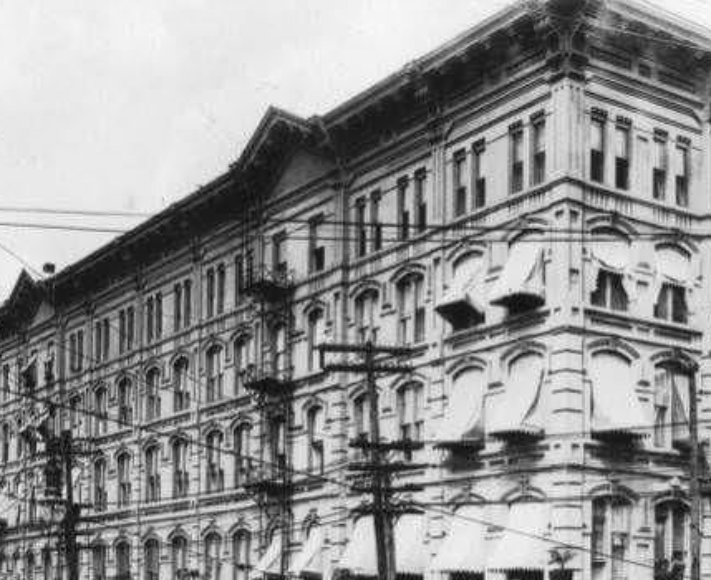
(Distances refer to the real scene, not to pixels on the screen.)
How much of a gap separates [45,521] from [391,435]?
2742 cm

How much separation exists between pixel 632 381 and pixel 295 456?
14.1m

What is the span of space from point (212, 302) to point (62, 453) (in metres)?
7.63

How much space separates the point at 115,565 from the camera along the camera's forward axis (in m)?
55.6

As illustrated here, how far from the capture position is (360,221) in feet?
135

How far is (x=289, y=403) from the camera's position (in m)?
44.4

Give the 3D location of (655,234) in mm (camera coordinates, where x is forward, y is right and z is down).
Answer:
(34698, 7892, -1475)

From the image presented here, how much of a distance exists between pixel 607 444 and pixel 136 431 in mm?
26321

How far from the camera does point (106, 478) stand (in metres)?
56.7

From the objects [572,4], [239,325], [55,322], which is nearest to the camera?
[572,4]

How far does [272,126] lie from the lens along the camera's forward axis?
43.9 meters

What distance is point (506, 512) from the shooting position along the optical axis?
33678mm

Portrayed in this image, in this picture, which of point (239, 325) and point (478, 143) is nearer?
point (478, 143)

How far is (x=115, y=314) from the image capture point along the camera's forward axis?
5761 centimetres

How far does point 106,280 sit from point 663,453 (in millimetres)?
30704

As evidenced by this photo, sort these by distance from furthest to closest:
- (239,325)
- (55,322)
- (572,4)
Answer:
(55,322) → (239,325) → (572,4)

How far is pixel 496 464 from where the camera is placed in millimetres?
34337

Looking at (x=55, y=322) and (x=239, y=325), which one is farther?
(x=55, y=322)

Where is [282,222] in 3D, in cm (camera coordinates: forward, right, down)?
(4520, -242, -223)

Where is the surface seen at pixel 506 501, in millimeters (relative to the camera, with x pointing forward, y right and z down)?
(33790, 3866, 5430)

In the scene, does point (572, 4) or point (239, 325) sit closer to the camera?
point (572, 4)

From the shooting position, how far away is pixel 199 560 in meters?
48.8

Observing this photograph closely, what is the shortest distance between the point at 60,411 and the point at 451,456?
3037 cm
